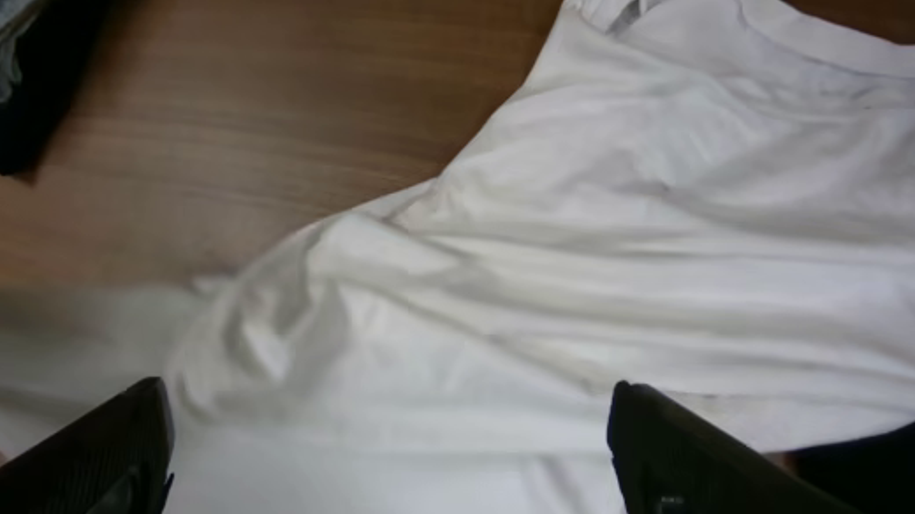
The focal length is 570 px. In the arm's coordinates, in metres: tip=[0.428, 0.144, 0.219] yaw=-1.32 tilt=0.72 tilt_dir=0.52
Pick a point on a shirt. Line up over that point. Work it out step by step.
Shirt: at (673, 219)
Spot straight below the gripper: (497, 371)
Offset right in the image ≈ 0.092 m
Offset up in the image ≈ 0.077 m
Image right, in the arm's axes = (cos(yaw), sin(yaw)) = (cos(-1.32), sin(-1.32)) = (0.248, -0.969)
Image up, in the arm's axes = (-sin(yaw), cos(yaw)) = (0.969, 0.248)
Move = offset right * image right + offset up * image up = 0.092 * (0.248, -0.969) + 0.077 * (0.969, 0.248) = (0.097, -0.070) m
Target = tip + move = (0.428, 0.144) + (0.097, -0.070) = (0.525, 0.074) m
Length of the move = sqrt(0.097^2 + (-0.070)^2) = 0.120 m
Lined up before moving (within 0.02 m)? 0.120 >= 0.02, so no
